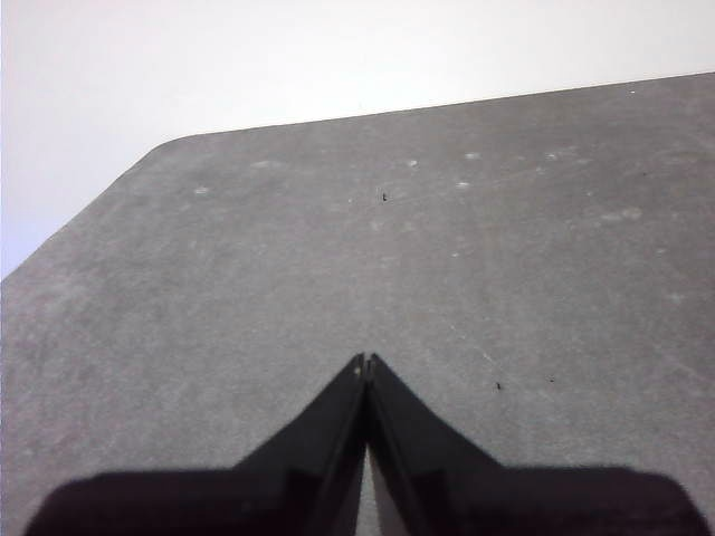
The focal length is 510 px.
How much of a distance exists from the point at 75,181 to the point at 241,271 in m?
0.545

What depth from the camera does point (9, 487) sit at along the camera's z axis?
263mm

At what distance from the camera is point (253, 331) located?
1.125ft

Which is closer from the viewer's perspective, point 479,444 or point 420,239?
point 479,444

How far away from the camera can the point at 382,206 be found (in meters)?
0.475

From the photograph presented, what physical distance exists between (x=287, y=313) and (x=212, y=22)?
50.0cm

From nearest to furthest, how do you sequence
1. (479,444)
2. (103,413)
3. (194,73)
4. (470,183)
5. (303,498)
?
(303,498) < (479,444) < (103,413) < (470,183) < (194,73)

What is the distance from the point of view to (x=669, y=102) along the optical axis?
592 mm

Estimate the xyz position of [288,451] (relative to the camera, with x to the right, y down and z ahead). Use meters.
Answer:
(-0.013, 0.030, 0.084)

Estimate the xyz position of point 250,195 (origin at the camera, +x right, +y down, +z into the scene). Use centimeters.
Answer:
(-12.3, -7.8, 54.1)

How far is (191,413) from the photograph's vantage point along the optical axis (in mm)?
289

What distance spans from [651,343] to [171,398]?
276 millimetres

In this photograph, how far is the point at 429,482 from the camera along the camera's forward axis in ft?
0.214

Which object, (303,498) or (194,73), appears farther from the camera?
(194,73)

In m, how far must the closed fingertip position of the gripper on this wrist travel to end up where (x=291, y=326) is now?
0.215

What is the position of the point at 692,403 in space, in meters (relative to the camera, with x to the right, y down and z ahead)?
(0.158, 0.066, 0.247)

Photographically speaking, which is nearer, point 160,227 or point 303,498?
point 303,498

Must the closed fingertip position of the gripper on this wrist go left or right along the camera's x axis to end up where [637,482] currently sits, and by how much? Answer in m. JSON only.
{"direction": "right", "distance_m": 0.030}

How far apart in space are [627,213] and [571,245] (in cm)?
6.5

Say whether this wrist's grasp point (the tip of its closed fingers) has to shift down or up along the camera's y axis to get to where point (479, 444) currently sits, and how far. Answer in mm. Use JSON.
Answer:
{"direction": "down", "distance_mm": 58}

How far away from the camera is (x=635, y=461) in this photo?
227 mm

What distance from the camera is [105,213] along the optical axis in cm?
55.6

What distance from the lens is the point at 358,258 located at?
0.402 metres

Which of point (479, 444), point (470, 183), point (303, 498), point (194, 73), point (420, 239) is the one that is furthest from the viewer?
point (194, 73)

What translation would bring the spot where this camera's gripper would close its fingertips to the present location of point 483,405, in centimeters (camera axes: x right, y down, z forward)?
(6.1, 4.4, 13.1)

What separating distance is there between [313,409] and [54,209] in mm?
882

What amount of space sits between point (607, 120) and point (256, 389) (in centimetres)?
49.4
